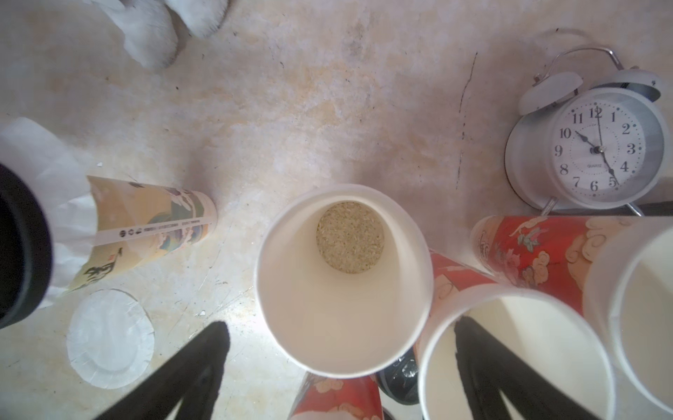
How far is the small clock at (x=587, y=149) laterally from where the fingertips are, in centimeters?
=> Maybe 23 centimeters to the right.
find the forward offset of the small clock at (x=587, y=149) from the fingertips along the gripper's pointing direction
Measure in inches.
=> Roughly 6 inches ahead of the tips.
